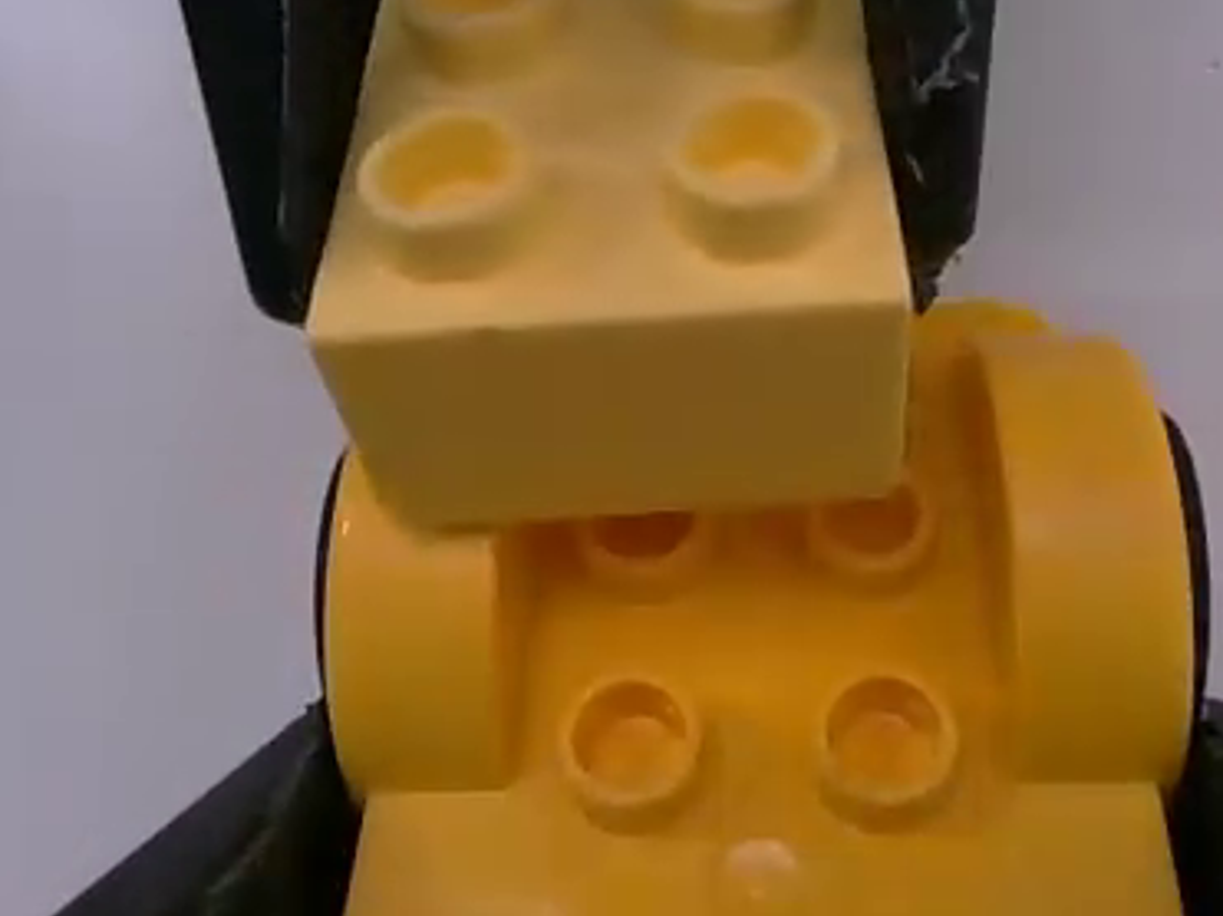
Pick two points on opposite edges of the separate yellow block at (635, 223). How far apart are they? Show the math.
Real size ≈ 3.3 cm
Edges: (328, 247), (890, 204)
Apparent size = √((890 - 328)² + (247 - 204)²) = 564 px
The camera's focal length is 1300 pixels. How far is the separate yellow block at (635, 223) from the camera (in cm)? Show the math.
Distance = focal length × real size / apparent size = 1300 × 3.3 / 564 = 7.6 cm
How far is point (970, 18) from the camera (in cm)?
7.6
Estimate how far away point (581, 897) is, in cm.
8.0
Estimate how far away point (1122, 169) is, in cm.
14.7
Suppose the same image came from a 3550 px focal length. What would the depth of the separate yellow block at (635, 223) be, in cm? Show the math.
Distance = focal length × real size / apparent size = 3550 × 3.3 / 564 = 20.8 cm
